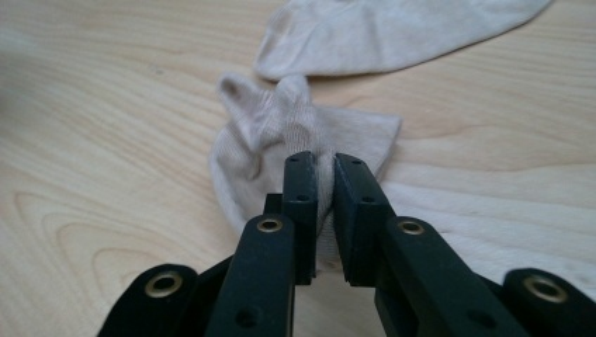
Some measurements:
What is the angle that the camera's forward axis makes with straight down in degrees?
34
